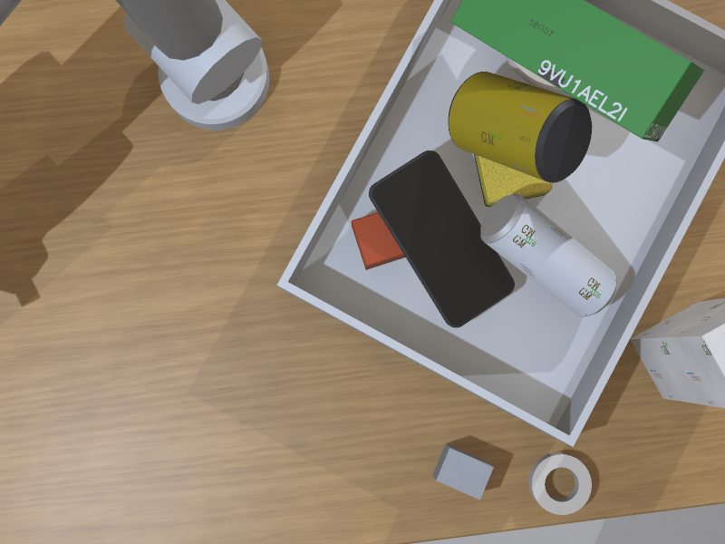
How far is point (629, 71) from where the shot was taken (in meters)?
0.849

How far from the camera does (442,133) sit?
1013 millimetres

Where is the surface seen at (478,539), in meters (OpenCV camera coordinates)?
(0.187, 0.432, 1.674)

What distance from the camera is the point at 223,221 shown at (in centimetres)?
100.9

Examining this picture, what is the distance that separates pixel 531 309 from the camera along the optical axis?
1.000m

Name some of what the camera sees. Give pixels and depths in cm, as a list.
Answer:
- block (462,471): 94.7 cm
- phone (441,238): 95.5 cm

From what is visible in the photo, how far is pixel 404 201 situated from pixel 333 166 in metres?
0.103

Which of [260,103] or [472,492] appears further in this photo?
[260,103]

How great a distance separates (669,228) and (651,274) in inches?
2.23

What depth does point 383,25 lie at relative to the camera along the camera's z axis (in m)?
1.024

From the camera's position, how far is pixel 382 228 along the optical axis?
96.0 centimetres

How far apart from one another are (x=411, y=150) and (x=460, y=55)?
0.106 meters

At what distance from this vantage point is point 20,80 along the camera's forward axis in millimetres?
1019

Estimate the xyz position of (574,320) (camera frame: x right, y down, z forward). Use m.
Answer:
(0.204, 0.047, 0.999)

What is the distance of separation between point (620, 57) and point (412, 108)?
0.231m

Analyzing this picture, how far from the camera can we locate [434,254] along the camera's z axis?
0.955 metres

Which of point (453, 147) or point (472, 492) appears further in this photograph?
point (453, 147)

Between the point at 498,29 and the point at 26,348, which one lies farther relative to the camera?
the point at 26,348
